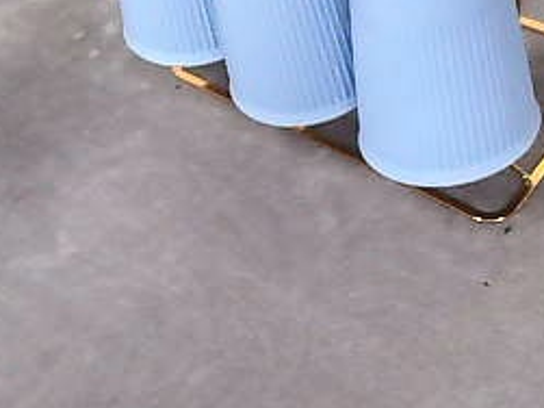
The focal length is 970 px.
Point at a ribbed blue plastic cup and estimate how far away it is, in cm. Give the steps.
Location: (443, 72)
Opposite edges: (355, 49), (516, 14)
Apparent size = sqrt((516 - 355)^2 + (49 - 14)^2) = 165 px
True size ≈ 6.5 cm
Depth = focal length * true size / apparent size = 970 * 6.5 / 165 = 38.2 cm
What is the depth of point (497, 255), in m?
0.451
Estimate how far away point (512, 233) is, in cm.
45.7
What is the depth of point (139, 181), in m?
0.527
